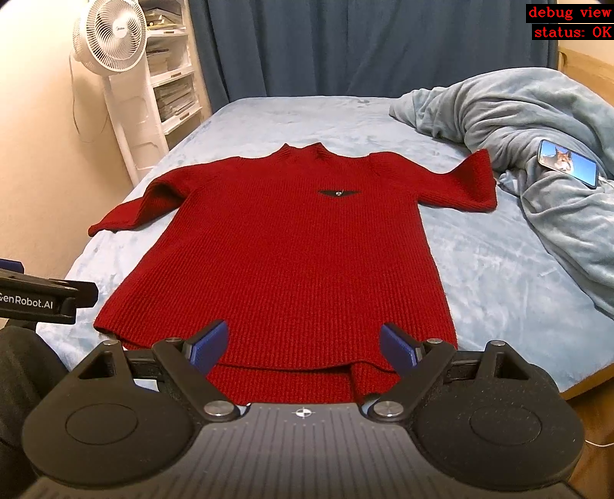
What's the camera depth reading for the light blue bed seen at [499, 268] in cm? Looks like 41.5 cm.
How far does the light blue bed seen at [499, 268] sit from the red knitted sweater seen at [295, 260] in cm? About 34.9 cm, straight-line.
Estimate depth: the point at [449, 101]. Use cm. 72.7 cm from the camera.
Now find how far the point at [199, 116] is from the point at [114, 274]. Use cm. Somewhere around 130.3 cm.
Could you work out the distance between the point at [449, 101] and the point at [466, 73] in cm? That's roughly 73.5 cm.
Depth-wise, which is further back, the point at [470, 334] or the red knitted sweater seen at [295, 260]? The red knitted sweater seen at [295, 260] is the farther one.
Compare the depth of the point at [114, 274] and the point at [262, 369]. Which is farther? The point at [114, 274] lies farther out.
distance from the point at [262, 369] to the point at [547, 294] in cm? Estimated: 47.2 cm.
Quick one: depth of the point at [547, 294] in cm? Around 36.1 cm.
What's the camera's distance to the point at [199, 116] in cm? Depth: 141.3 cm.
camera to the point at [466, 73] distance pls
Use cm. Its depth is about 111.4 cm.
